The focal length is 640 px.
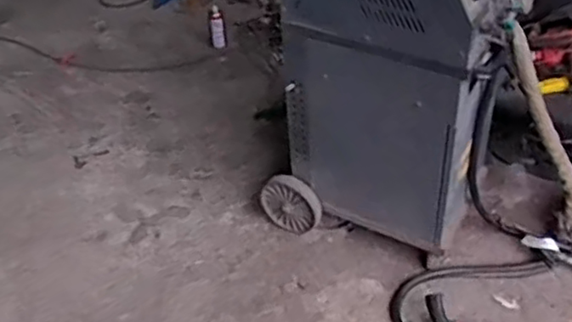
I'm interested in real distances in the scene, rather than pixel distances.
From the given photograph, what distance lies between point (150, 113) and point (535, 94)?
1.55 meters

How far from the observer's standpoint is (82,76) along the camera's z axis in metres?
2.83

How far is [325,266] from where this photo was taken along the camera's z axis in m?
2.03

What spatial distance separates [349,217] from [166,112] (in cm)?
102.2

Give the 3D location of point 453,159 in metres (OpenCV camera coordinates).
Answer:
(0.437, -0.004, 1.643)

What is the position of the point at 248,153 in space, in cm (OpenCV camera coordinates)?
(-13.6, -3.0, 244.4)

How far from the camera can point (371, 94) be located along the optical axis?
161.0cm

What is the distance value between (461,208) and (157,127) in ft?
4.16

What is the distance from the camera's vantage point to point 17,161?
8.116 ft

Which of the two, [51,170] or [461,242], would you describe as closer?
[461,242]

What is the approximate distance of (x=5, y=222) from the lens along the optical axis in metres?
2.22

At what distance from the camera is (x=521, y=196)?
6.808ft

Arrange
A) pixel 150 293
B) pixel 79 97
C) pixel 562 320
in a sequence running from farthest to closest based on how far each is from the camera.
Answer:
pixel 79 97 → pixel 150 293 → pixel 562 320

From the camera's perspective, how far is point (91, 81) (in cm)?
281.6

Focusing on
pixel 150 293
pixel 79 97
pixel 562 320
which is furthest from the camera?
pixel 79 97

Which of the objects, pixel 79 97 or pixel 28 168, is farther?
pixel 79 97

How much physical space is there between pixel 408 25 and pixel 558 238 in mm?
915

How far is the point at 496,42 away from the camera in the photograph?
4.862 feet

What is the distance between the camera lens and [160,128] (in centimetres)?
254.7

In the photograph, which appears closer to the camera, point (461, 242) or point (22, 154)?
point (461, 242)

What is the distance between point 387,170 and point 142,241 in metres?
0.82

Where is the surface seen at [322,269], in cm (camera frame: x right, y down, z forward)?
(11.7, 33.7, 202.6)

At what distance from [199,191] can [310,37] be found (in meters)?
0.86
